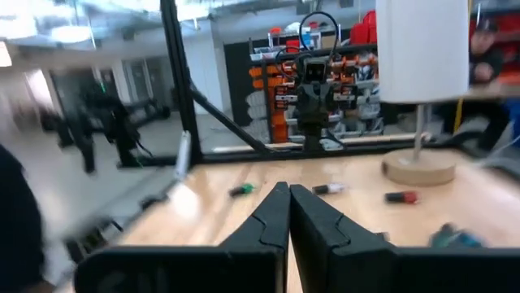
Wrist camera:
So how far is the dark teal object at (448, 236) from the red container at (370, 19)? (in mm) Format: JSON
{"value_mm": 2199}
